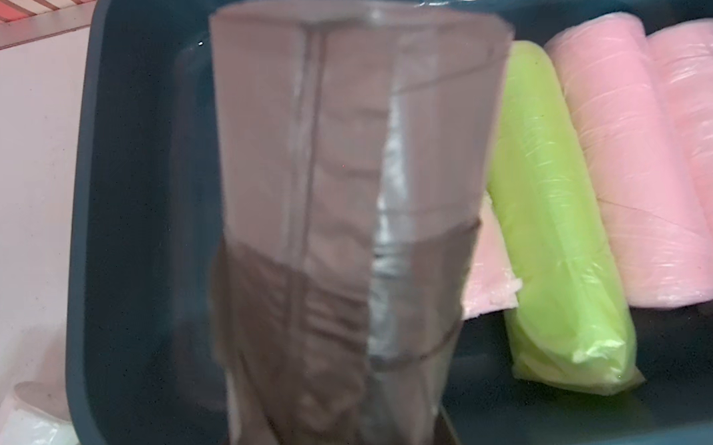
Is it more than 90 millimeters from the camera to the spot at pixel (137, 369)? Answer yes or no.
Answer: yes
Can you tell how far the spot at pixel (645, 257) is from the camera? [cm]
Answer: 21.9 centimeters
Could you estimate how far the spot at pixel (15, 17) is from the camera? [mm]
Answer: 310 millimeters
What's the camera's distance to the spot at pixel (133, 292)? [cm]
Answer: 21.4 centimeters
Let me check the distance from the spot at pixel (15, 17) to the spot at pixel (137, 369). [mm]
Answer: 285 millimeters
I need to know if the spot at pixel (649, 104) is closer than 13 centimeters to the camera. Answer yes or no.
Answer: no
